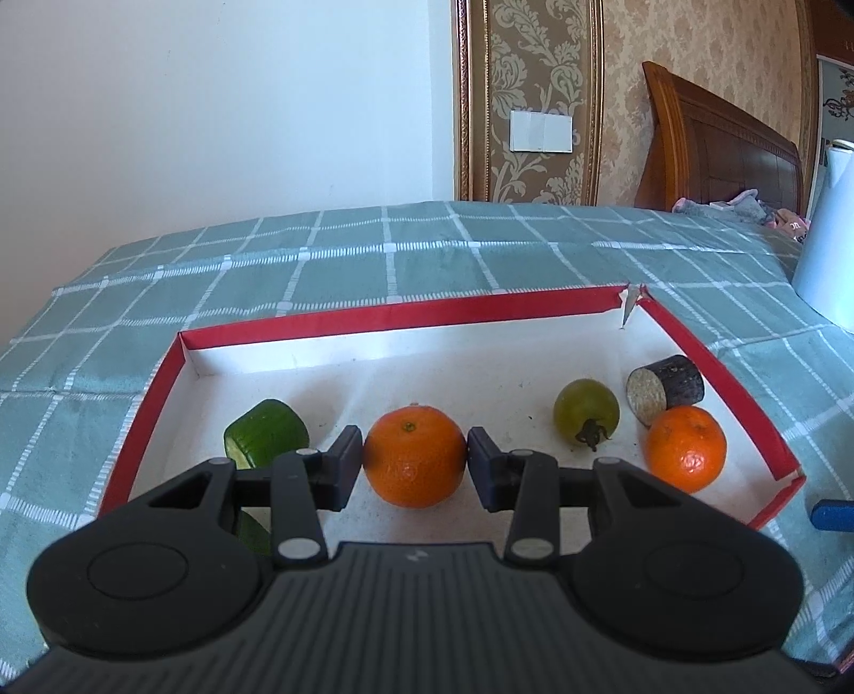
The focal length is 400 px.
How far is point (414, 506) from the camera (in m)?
0.14
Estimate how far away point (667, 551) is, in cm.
5.1
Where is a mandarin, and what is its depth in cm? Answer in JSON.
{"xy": [415, 455], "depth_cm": 13.4}
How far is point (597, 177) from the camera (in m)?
0.85
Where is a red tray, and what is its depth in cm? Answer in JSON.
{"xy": [342, 319], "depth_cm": 23.3}
